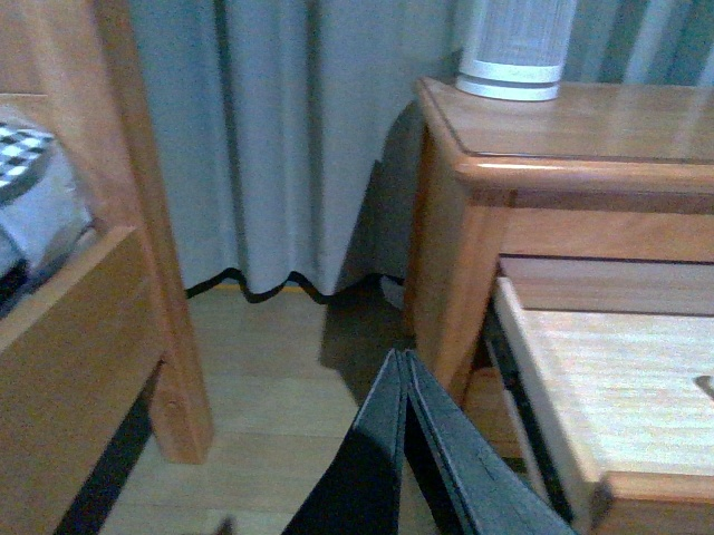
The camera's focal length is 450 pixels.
How far does the wooden furniture leg seen at (x=146, y=223) lie from the point of view of this shot? Answer in a sentence. -> It's roughly 45.5 centimeters from the lens.
Can you estimate how far point (x=145, y=180) is from the wooden furniture leg seen at (x=146, y=223)? Tell me briefly. -> About 4.4 centimeters apart.
Checking: how far is point (x=324, y=25) from point (x=269, y=351)? Answer in a sentence. -> It's about 59.4 centimeters.
Please report the distance between the lens and point (x=145, y=180). Tell me briefly. -> About 45.2 centimeters from the camera.
Let me check the distance from point (x=187, y=502) to point (x=349, y=485). Tell me briefly. -> About 65.8 centimeters, straight-line.
